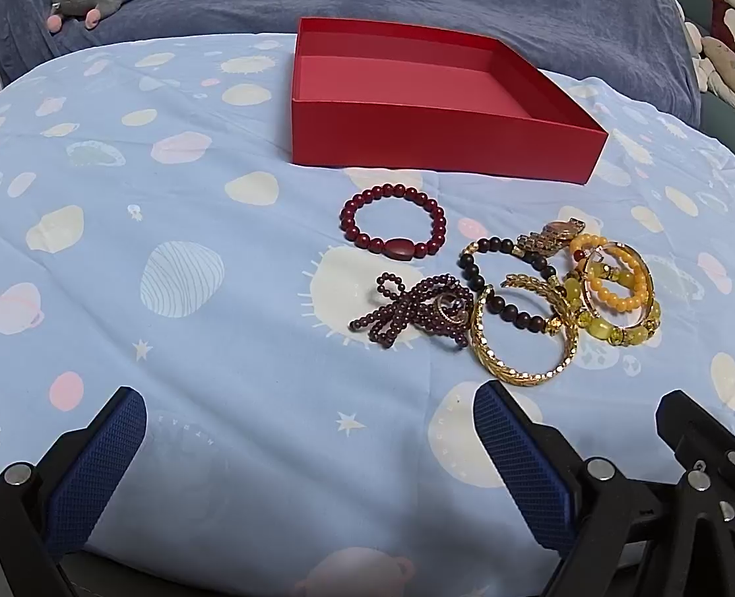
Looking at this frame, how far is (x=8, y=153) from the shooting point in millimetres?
245

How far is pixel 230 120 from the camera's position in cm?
29.2

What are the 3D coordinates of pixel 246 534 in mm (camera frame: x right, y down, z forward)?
(-40, 85, 123)

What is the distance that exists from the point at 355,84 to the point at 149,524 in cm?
38.4

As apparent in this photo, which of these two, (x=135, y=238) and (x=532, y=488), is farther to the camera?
(x=135, y=238)

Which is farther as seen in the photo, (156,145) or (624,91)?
(624,91)

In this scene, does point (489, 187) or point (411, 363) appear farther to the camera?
point (489, 187)

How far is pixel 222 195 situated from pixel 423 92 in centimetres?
24.2

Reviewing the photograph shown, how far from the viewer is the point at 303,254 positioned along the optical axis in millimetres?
209

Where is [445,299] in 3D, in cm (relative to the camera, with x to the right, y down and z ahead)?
(3.8, 0.1, 19.8)

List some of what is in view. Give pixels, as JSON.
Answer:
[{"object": "dark red bead bracelet", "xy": [393, 229]}, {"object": "shallow open red cardboard box", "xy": [438, 103]}]

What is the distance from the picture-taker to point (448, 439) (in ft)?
0.52

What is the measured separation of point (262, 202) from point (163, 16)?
0.92m

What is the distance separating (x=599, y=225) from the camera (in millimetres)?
262

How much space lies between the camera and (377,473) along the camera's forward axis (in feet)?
0.47

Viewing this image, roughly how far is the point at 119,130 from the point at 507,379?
13.28 inches

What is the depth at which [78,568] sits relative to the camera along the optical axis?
10.0 centimetres

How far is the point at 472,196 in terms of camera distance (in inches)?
10.28
